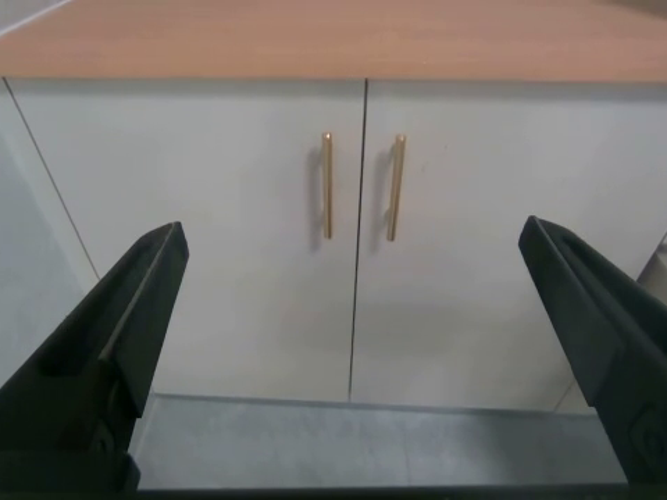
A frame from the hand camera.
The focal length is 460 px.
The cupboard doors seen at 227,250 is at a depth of 26.3 inches.
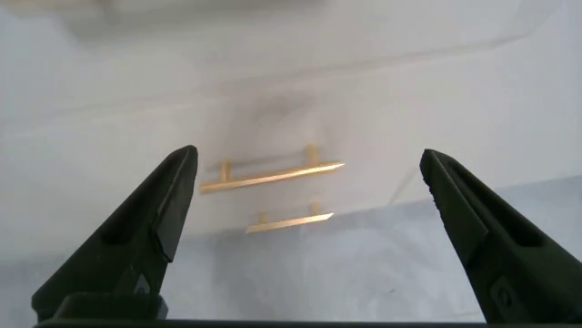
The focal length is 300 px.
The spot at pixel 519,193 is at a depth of 29.5 inches.
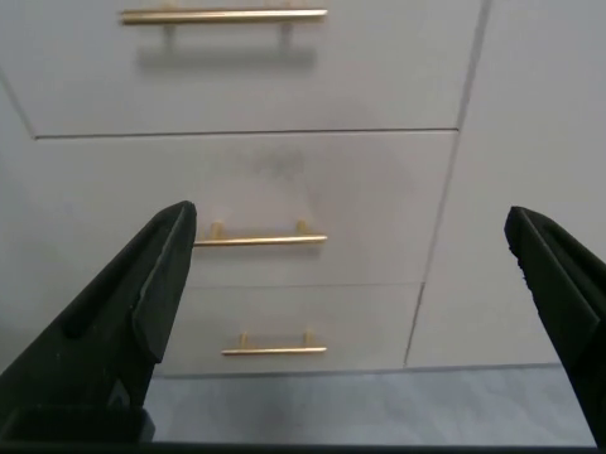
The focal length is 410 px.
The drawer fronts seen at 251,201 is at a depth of 18.1 inches.
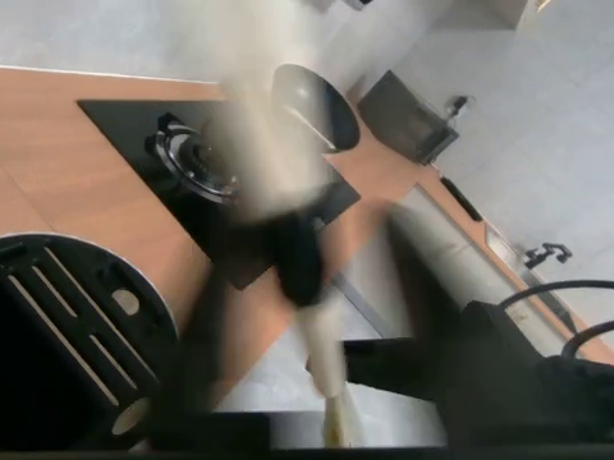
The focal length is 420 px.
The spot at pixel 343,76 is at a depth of 66.7 inches.
